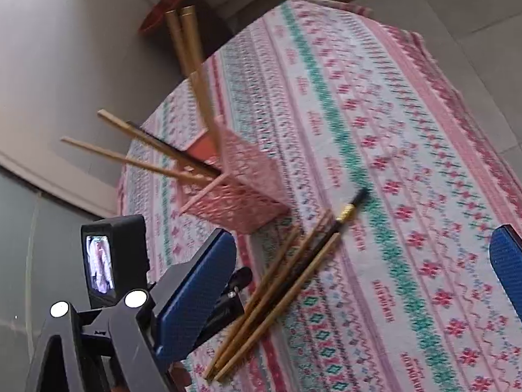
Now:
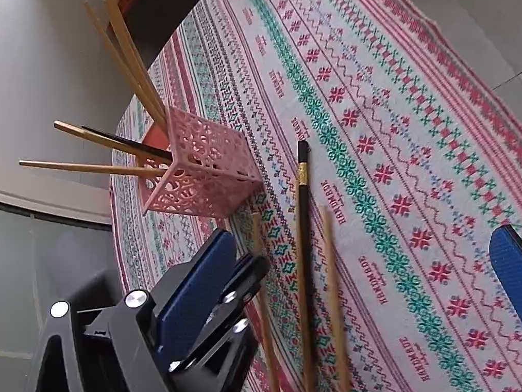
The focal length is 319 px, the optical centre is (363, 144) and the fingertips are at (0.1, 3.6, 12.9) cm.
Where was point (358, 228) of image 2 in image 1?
[376, 256]
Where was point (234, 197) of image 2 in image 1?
[261, 217]
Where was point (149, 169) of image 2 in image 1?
[188, 176]
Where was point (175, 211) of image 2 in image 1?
[208, 218]
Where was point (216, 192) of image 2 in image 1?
[247, 209]
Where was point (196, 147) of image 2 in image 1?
[240, 165]
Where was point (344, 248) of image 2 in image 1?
[361, 272]
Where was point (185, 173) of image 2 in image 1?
[229, 186]
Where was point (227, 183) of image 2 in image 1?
[259, 203]
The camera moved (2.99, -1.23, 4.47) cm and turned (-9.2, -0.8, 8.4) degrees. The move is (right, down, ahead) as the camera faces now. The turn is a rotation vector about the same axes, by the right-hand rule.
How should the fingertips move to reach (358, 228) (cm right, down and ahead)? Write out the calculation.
In image 1: (376, 256)
Lens distortion: small
With the camera's turn undone = (376, 256) rotated by (9.2, 0.8, -8.4) degrees = (392, 198)
Disparity in x = 392 - 358 = 34 px
Pixels from centre = 392 - 363 = 29 px
Depth = (focal length × move right - pixels from centre × move ahead) / disparity = (319 × 2.99 - 29 × 4.47) / 34 = (953.81 - 129.63) / 34 = 824.18 / 34 = 24.2 cm
Right of the camera = (x - centre x) × depth / focal length = (358 - 363) × 24.2 / 319 = -0.4 cm
Down from the camera = (y - centre y) × depth / focal length = (228 - 144) × 24.2 / 319 = 6.4 cm
Offset = (right, down, depth) - fingertips = (-0.4, 6.4, 24.2) - (0.1, 3.6, 12.9) = (-0.5, 2.8, 11.3) cm
Between the fingers? no
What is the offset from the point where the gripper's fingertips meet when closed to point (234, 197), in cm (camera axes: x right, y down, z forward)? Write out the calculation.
In image 1: (261, 217)
Lens distortion: too large to triangulate
Estimated depth ≈ 28.4 cm
Right of the camera ≈ -12.4 cm
Down from the camera ≈ 5.1 cm
Offset = (right, down, depth) - fingertips = (-12.4, 5.1, 28.4) - (0.1, 3.6, 12.9) = (-12.5, 1.5, 15.5) cm
Between the fingers? no
